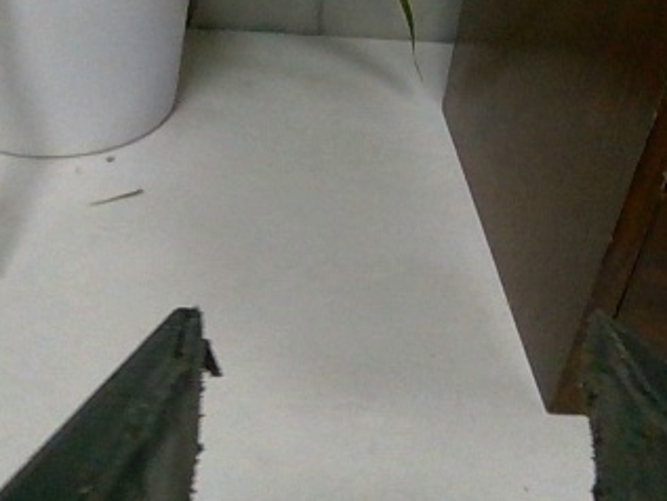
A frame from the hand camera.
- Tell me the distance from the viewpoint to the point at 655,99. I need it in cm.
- Around 26.7 cm.
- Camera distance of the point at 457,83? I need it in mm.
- Looks like 520 mm.
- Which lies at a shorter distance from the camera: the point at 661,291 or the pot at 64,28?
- Looks like the point at 661,291.
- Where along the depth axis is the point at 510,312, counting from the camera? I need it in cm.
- Looks like 40.6 cm.
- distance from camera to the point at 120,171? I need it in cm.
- Close to 47.2 cm.
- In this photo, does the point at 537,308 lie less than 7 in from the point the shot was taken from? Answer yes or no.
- no
